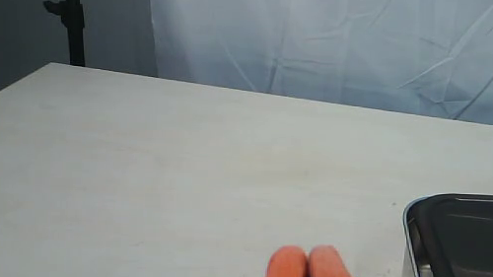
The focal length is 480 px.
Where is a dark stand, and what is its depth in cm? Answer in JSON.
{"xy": [70, 1], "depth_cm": 71.5}
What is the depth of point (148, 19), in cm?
74.5
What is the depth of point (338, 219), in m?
0.458
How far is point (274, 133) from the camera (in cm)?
59.6
